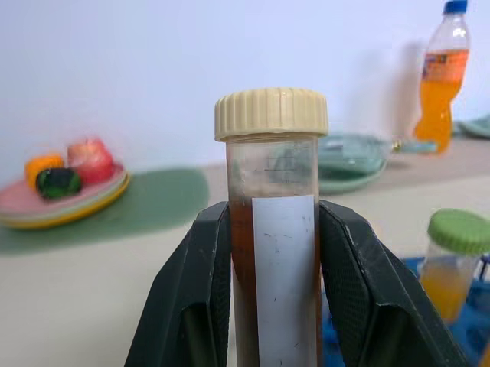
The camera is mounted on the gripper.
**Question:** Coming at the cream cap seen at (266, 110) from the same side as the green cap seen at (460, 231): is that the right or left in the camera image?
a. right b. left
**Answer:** a

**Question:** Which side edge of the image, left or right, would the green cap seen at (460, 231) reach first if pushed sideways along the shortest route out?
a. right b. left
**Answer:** a

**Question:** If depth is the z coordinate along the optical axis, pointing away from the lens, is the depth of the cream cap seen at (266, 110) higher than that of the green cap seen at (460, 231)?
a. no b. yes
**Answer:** a

